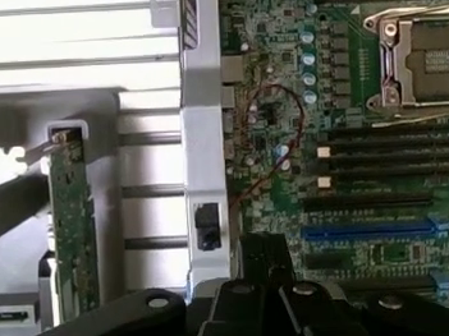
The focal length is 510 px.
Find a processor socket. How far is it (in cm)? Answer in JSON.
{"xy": [439, 50], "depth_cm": 34.9}
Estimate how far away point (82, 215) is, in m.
0.336
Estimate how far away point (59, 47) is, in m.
0.376
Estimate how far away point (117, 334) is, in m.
0.090
